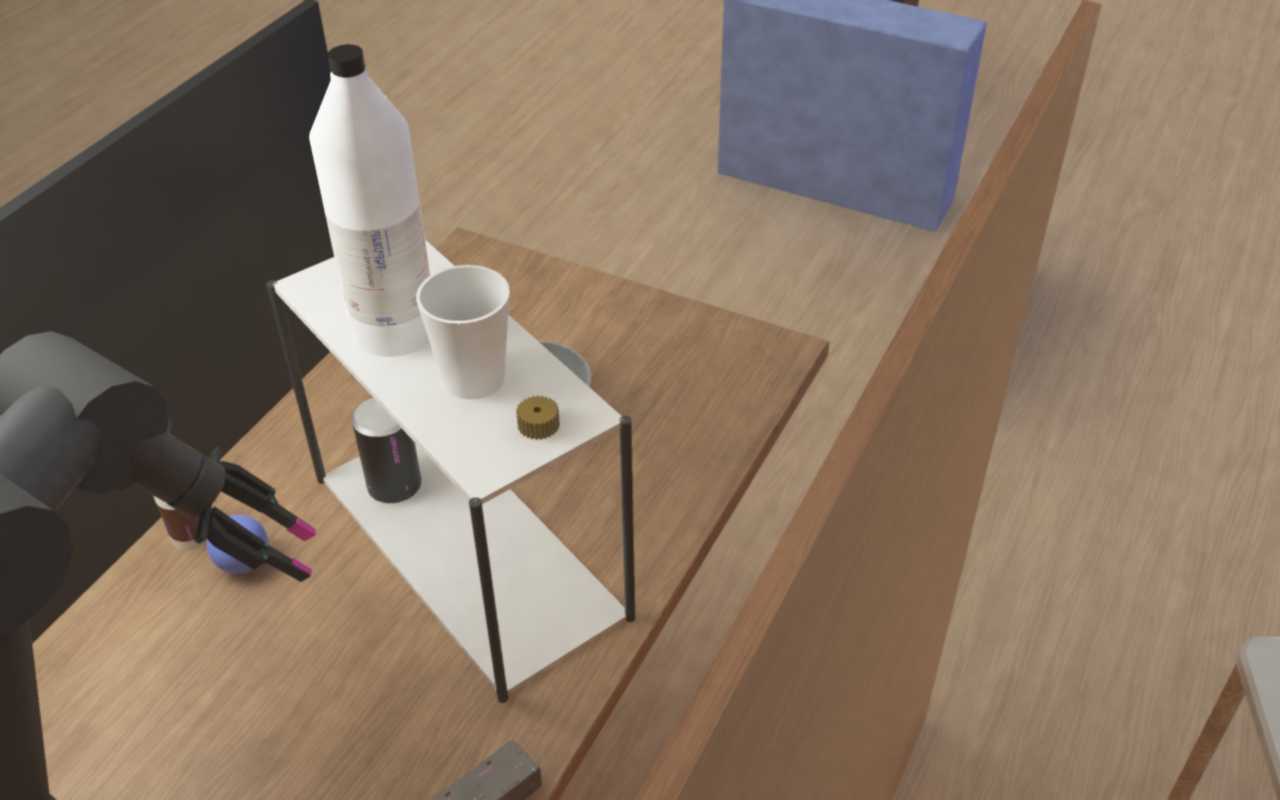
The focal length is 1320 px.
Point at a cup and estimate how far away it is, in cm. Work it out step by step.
Position in the image: (469, 342)
Edge pixels: (462, 265), (462, 398)
Apparent span = 398 - 265 = 133 px
Real span ≈ 12.7 cm
Depth = focal length * real span / apparent span = 1320 * 12.7 / 133 = 126.0 cm
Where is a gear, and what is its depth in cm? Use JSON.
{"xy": [538, 417], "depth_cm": 122.4}
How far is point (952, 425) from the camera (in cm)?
130.5
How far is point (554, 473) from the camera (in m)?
1.621
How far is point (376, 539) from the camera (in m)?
1.536
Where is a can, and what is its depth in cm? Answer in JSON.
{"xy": [385, 454], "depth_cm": 151.4}
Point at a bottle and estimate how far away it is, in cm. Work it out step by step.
Position in the image: (371, 208)
Edge pixels: (325, 209), (417, 191)
Apparent span = sqrt((417 - 325)^2 + (209 - 191)^2) = 94 px
Real span ≈ 8.5 cm
Depth = focal length * real span / apparent span = 1320 * 8.5 / 94 = 119.4 cm
